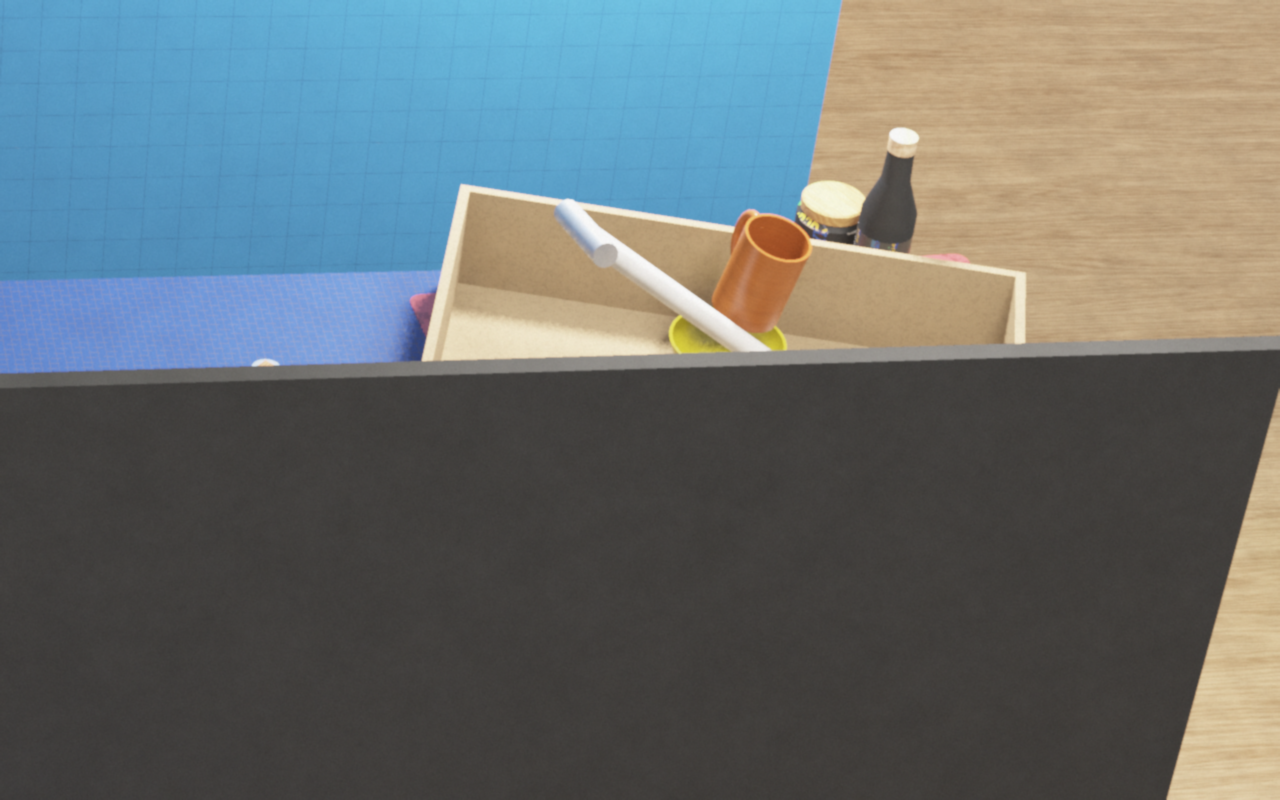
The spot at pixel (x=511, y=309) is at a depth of 14.1 feet.
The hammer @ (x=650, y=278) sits 13.4 feet from the camera.
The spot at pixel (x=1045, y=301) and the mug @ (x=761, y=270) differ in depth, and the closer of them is the mug @ (x=761, y=270).
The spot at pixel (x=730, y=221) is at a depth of 15.9 feet.
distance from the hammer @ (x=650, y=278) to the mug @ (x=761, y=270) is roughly 0.4 feet
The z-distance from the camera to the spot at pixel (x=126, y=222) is 15.2 feet.
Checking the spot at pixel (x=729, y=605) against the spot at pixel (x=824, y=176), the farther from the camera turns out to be the spot at pixel (x=824, y=176).
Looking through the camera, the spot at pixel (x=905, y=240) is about 14.1 feet away.
